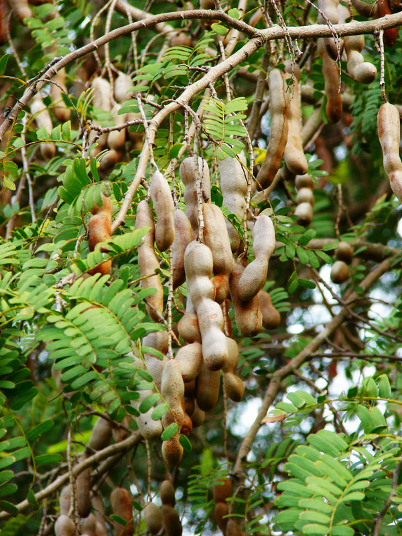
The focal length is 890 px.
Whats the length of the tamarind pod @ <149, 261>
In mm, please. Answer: 110 mm
